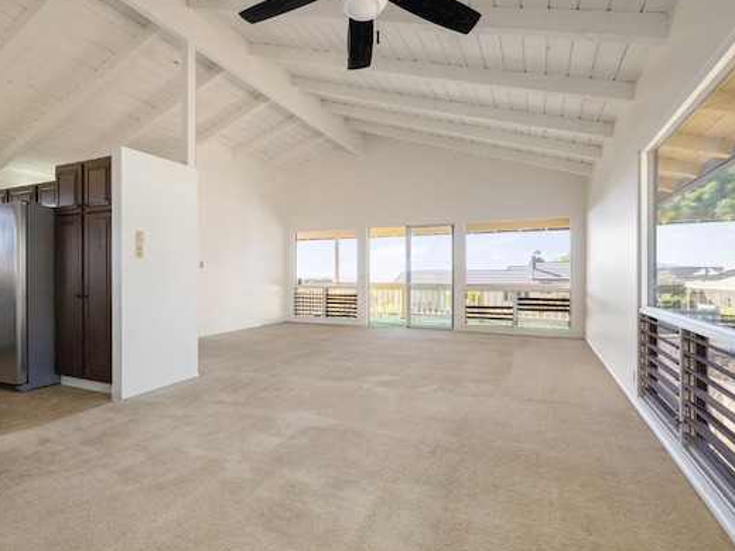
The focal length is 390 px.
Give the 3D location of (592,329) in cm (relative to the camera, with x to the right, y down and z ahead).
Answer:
(326, 79, 556)

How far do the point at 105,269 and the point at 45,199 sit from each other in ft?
4.46

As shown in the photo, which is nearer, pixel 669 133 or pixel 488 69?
pixel 669 133

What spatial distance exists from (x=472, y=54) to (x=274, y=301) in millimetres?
6428

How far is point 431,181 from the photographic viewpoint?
7626mm

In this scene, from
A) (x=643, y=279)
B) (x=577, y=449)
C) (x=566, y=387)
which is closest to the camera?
(x=577, y=449)

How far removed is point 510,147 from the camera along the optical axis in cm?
633

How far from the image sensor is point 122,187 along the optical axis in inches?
140

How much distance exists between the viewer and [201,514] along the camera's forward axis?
1.82 m

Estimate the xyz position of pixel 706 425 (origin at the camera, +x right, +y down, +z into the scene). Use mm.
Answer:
(1904, 846, 2141)

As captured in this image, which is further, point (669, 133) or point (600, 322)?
point (600, 322)

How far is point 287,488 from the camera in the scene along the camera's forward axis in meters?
2.04

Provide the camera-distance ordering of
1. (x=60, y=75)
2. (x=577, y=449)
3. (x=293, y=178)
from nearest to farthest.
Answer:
1. (x=577, y=449)
2. (x=60, y=75)
3. (x=293, y=178)

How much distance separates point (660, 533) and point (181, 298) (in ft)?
13.7

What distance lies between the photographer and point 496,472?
216 centimetres

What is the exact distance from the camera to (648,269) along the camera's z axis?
3.08 meters

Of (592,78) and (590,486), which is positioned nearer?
(590,486)

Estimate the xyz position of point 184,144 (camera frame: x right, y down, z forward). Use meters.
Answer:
(-1.95, -1.40, 4.25)

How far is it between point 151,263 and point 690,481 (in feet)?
14.3

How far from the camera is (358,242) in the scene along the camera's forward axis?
27.1 feet

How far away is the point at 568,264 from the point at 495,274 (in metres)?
1.23

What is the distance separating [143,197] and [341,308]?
205 inches

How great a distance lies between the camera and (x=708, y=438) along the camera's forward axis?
2041 millimetres
